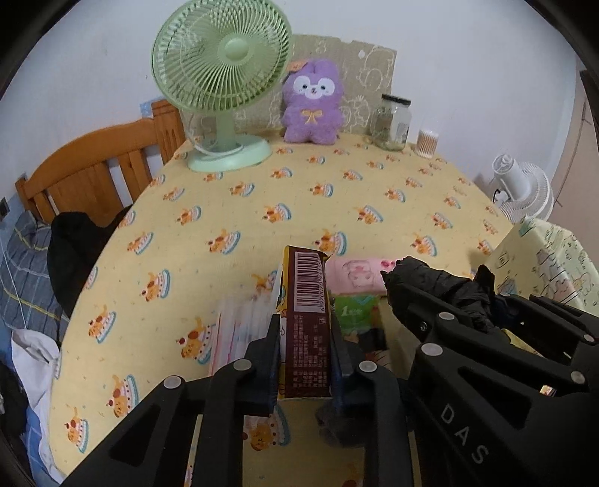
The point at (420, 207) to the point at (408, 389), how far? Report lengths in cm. 31.1 centimetres.
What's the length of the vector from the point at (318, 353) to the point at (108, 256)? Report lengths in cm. 28.7 centimetres.
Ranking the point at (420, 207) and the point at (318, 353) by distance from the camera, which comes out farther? The point at (420, 207).
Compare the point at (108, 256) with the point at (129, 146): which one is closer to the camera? The point at (108, 256).
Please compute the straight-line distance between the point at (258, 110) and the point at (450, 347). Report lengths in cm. 61.6 centimetres.
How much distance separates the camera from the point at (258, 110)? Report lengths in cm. 49.0 centimetres.
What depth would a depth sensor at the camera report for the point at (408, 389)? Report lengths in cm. 6.3 centimetres.
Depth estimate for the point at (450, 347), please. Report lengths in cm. 6.7 centimetres.
